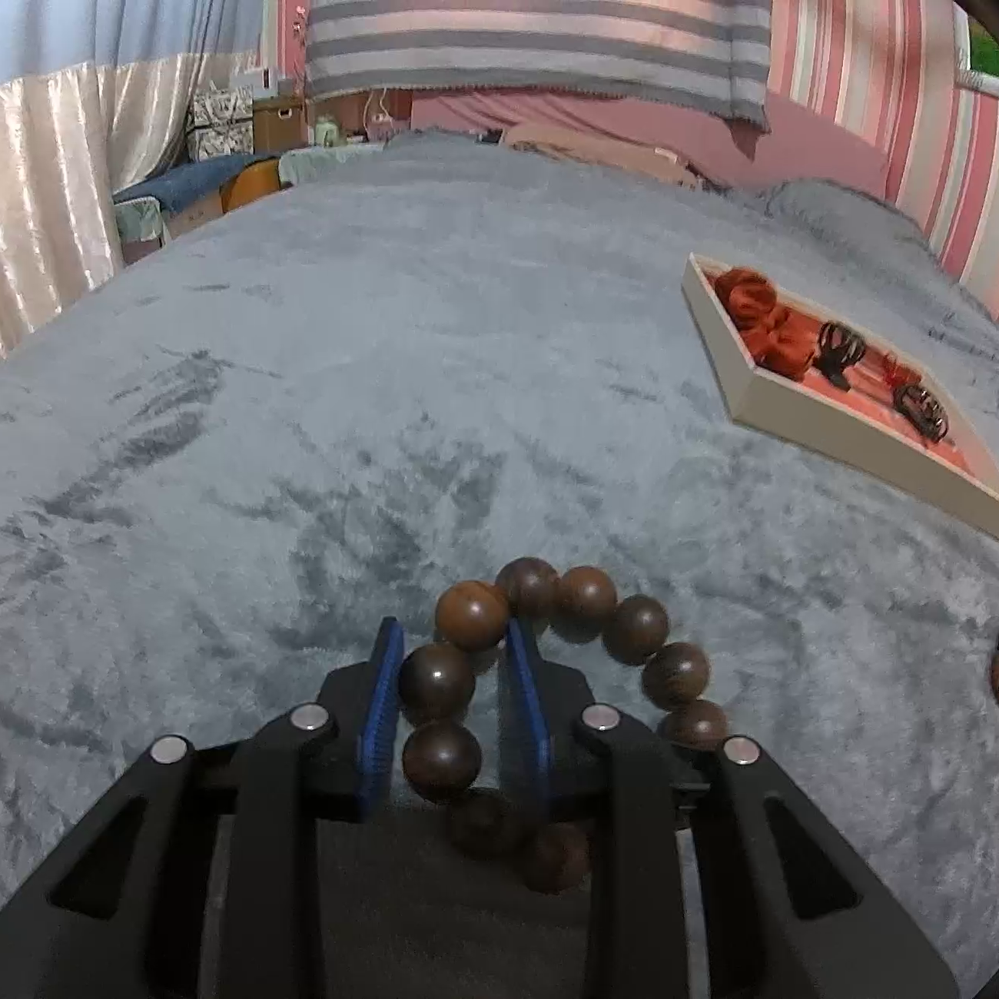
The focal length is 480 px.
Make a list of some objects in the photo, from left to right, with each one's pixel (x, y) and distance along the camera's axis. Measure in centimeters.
- blue folded cloth: [182, 186], 108.1 cm
- brown cardboard box: [210, 207], 129.0 cm
- brown cardboard box: [280, 125], 139.6 cm
- brown wooden bead bracelet: [442, 759], 9.7 cm
- orange fabric scrunchie: [751, 300], 26.1 cm
- black hair clip: [841, 347], 28.3 cm

